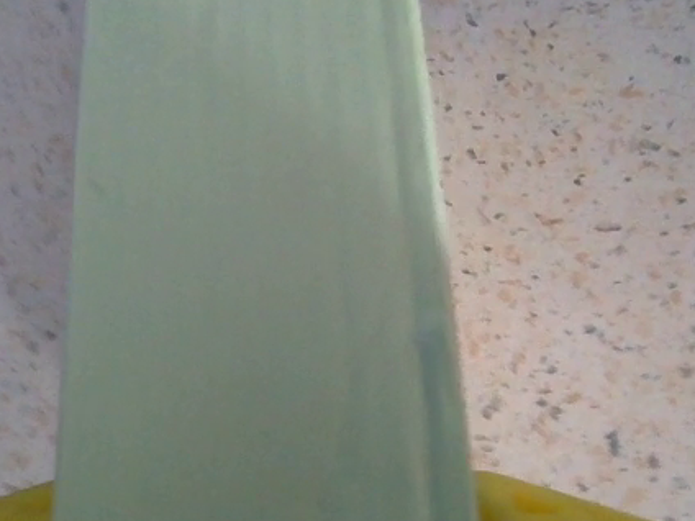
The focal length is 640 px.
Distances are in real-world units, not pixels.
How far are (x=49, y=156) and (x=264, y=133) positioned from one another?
0.480ft

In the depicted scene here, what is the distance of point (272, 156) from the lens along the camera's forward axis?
0.230 ft

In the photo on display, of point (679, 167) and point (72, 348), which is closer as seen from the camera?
point (72, 348)

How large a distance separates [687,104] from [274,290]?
16.1 centimetres

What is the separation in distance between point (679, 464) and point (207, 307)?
0.443 feet

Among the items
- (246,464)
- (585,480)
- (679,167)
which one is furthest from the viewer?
(679,167)

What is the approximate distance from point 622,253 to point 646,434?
0.045 m

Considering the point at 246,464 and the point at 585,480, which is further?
the point at 585,480

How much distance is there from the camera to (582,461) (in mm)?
156

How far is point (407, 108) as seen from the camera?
0.235ft

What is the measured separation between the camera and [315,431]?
0.198 feet

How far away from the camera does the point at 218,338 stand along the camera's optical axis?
0.064 meters

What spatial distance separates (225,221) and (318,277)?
0.012 metres

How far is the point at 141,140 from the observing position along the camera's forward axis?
7.1 cm

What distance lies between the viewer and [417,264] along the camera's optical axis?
0.066 m

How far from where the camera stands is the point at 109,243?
67 mm

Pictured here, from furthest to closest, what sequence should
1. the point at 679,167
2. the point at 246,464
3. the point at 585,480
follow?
the point at 679,167 > the point at 585,480 > the point at 246,464

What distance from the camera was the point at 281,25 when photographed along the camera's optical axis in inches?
2.96

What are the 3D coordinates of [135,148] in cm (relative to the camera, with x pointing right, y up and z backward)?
(-2.4, 1.3, -7.1)

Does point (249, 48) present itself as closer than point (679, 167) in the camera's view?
Yes

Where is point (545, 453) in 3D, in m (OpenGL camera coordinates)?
(0.047, -0.046, -0.157)

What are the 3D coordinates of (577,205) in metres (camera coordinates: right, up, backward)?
(0.061, 0.014, -0.176)

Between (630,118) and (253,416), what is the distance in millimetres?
159
